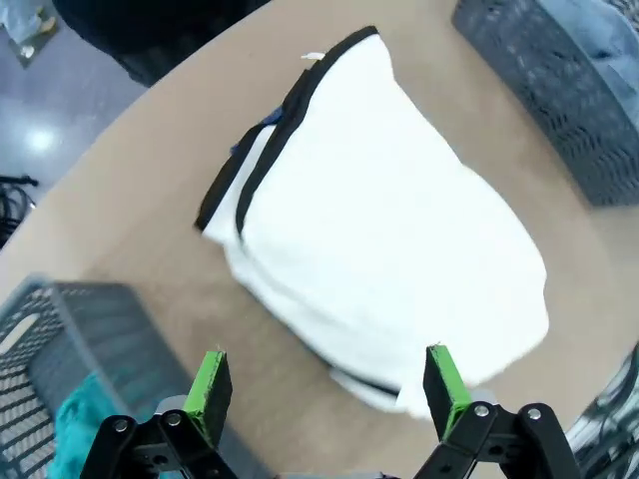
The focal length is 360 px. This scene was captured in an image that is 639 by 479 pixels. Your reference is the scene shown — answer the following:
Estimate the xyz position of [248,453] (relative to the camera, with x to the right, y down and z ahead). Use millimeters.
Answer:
(-68, 206, 302)

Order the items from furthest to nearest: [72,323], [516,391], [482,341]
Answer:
[516,391]
[482,341]
[72,323]

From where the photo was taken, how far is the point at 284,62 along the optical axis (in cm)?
33.4

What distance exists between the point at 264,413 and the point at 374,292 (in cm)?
16.9

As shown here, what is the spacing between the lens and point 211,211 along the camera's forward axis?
0.893ft

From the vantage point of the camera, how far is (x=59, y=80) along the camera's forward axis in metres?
1.232

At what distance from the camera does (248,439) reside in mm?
314

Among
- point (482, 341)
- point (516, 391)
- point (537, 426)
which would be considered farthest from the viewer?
point (516, 391)

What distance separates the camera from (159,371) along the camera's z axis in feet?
0.881

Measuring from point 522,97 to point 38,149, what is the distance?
172.5 cm

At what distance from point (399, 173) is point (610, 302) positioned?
1.034ft

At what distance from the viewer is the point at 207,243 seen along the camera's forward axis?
0.324 metres

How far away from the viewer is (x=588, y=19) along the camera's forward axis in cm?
21.4

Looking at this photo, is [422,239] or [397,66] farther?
[397,66]

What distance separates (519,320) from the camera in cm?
25.0

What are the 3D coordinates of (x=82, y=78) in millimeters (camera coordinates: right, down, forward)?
(-1039, -714, 1230)

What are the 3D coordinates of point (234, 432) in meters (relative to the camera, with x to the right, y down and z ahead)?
(-0.082, 0.186, 0.310)

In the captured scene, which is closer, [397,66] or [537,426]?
[537,426]

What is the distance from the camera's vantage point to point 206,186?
0.327 m

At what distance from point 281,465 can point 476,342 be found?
225mm

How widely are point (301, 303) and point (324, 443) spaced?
15.7 cm

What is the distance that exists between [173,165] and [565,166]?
0.416m
